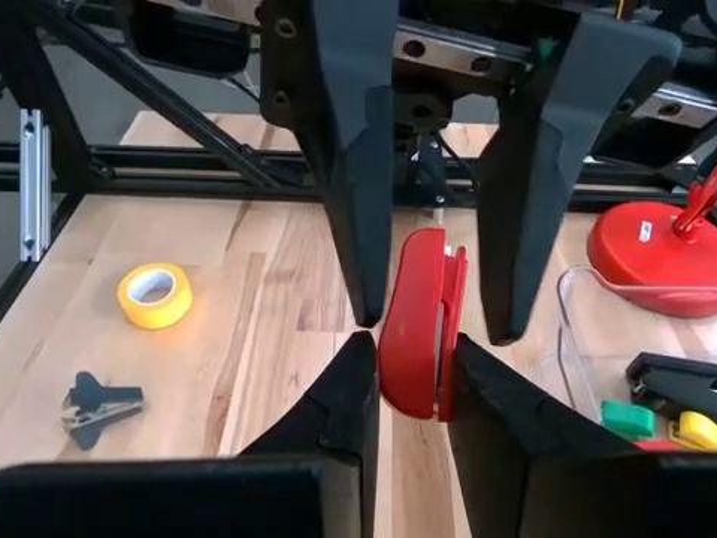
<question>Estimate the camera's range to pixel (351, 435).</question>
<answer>6.2 cm from the camera.</answer>
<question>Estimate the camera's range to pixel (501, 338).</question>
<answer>10.8 cm from the camera.</answer>
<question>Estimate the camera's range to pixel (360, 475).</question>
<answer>6.1 cm from the camera.</answer>
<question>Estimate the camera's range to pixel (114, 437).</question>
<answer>38.2 cm from the camera.</answer>
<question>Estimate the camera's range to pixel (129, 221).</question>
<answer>55.7 cm from the camera.</answer>
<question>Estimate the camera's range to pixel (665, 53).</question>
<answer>11.6 cm from the camera.</answer>
